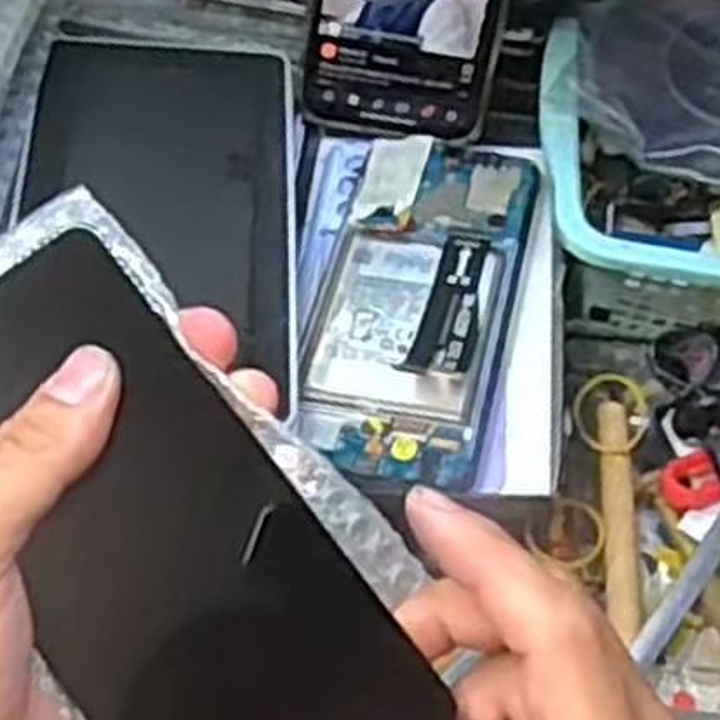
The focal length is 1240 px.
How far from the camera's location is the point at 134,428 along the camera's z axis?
642 mm

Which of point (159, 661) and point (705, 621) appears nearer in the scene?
point (705, 621)

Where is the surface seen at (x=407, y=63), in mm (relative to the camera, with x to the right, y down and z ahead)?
(19, -117, 483)

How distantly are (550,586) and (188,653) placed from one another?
42.0 centimetres

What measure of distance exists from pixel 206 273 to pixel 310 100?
0.320ft

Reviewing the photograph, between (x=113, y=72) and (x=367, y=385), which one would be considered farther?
(x=113, y=72)

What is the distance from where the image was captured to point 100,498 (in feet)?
2.104

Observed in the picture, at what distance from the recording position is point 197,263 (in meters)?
0.444

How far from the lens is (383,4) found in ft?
1.534

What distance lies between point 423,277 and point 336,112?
0.294 feet

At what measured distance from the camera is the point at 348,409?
0.423m

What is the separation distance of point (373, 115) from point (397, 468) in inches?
6.31

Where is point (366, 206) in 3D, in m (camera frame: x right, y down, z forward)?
(0.002, -0.060, 0.477)

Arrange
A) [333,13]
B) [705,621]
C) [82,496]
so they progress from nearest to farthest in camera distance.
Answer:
[705,621]
[333,13]
[82,496]

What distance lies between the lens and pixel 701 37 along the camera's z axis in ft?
1.645

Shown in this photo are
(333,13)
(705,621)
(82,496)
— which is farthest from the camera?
(82,496)

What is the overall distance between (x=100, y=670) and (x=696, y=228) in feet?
1.233

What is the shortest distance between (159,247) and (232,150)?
0.055 meters

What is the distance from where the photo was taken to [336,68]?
0.486 m

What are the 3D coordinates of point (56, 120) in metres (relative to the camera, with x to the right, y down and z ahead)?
(-0.113, -0.089, 0.462)

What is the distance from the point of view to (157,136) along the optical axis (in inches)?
18.47

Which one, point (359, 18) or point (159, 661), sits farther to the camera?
point (159, 661)

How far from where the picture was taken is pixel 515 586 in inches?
10.82
